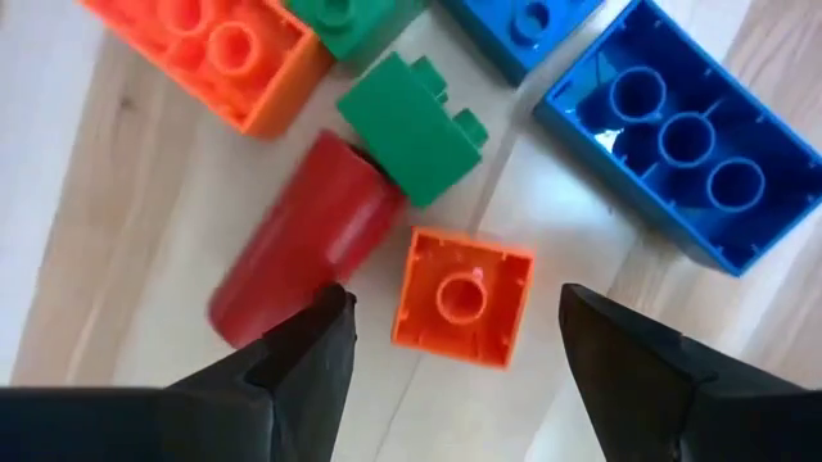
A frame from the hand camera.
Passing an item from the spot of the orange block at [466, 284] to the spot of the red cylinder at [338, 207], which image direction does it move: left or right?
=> left
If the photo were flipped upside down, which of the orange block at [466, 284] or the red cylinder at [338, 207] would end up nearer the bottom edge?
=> the red cylinder
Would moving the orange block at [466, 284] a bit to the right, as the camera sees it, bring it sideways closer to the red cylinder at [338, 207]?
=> no
